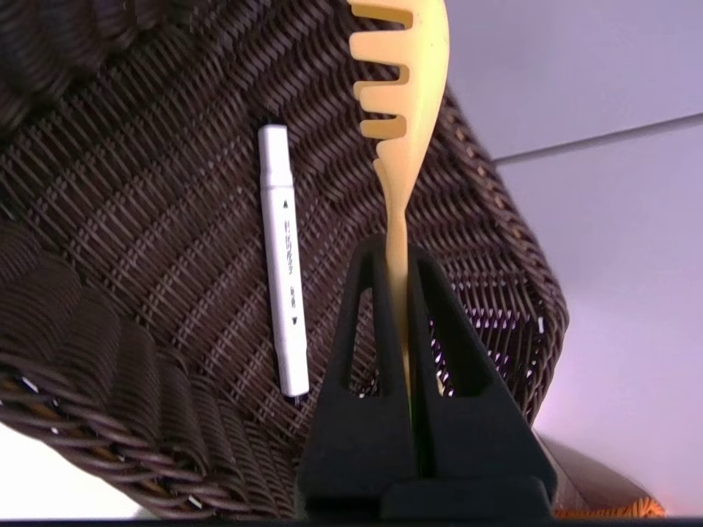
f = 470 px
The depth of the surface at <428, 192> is 256 mm.
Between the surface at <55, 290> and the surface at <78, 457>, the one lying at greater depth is the surface at <55, 290>.
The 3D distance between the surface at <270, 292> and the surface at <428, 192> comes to 102 mm.
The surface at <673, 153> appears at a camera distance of 184 mm.
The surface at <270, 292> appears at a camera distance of 260 mm.
